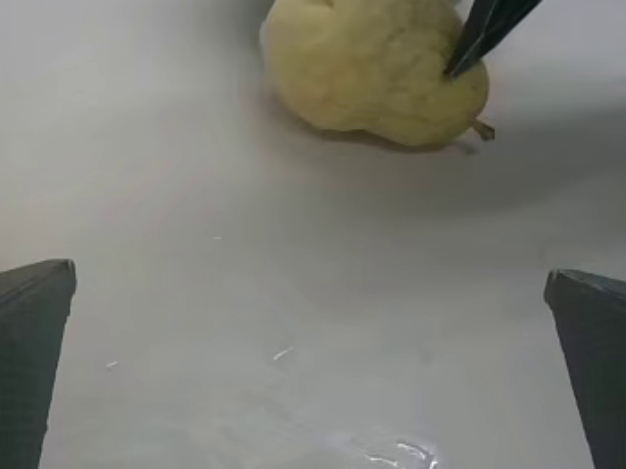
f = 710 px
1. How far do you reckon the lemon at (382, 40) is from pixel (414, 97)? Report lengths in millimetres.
23 mm
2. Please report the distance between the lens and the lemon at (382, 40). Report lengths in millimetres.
243 mm
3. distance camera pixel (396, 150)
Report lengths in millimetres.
278 mm
